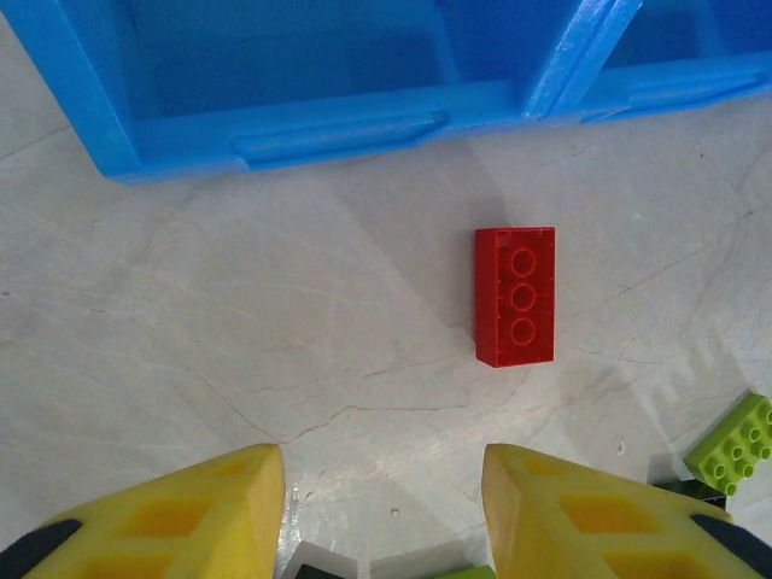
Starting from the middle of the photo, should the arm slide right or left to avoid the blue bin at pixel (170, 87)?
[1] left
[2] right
[2]
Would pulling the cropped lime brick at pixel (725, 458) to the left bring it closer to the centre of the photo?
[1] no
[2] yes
[2]
